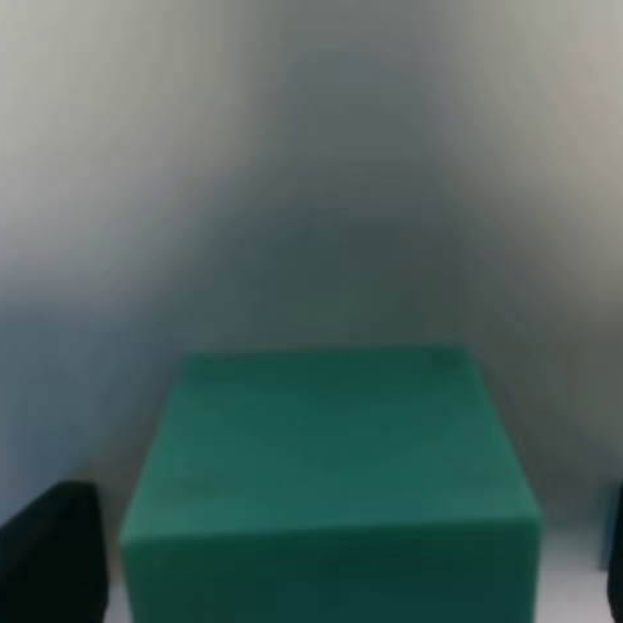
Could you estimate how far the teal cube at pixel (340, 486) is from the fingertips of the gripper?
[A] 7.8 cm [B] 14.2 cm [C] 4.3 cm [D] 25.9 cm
C
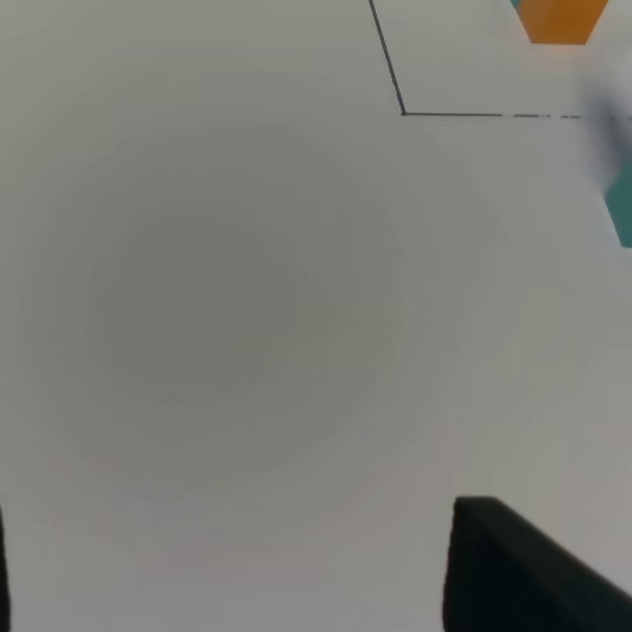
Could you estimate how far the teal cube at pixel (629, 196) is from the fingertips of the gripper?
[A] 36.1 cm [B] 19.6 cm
A
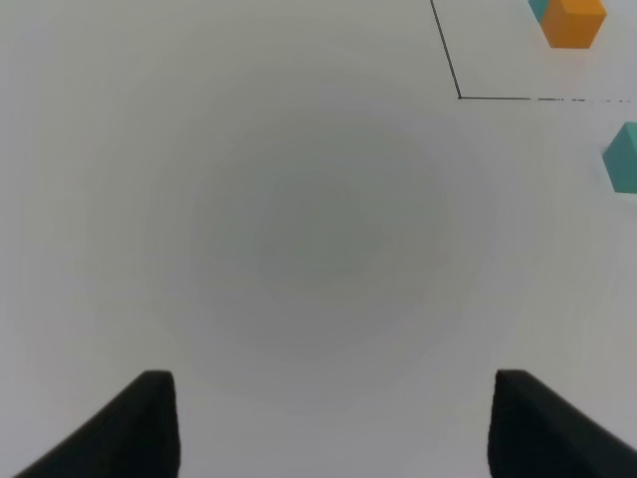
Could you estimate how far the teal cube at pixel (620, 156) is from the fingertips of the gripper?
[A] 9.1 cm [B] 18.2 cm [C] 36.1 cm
C
